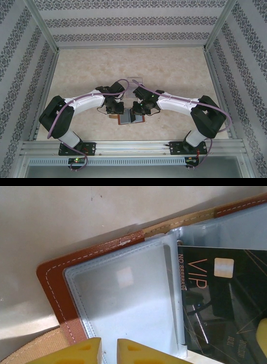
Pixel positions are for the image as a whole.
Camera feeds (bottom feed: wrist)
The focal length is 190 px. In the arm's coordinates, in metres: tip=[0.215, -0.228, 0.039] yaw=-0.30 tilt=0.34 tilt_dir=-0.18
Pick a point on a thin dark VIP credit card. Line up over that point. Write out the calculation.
Thin dark VIP credit card: at (218, 305)
Where the gripper would land: (98, 324)
Error right in the image ≈ 0.062 m
Error up in the image ≈ 0.013 m
Image right, in the arm's axes = (cos(yaw), sin(yaw)) = (cos(-0.30), sin(-0.30)) = (0.955, -0.296)
Image up, in the arm's axes = (-sin(yaw), cos(yaw)) = (0.296, 0.955)
Move = error right × image right + error up × image up = 0.062 × (0.955, -0.296) + 0.013 × (0.296, 0.955) = (0.063, -0.006) m
New position = tip + move = (0.215, -0.228) + (0.063, -0.006) = (0.278, -0.234) m
Distance to move = √(0.063² + (-0.006)²) = 0.063 m
Lined up before moving (within 0.02 m)? 0.063 ≥ 0.02, so no
